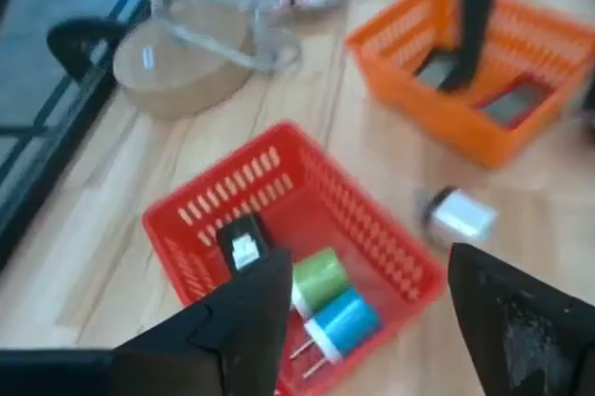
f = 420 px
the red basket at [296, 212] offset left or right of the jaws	left by 4 centimeters
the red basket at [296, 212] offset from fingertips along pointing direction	18 centimeters
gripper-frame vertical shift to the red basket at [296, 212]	down by 6 centimeters
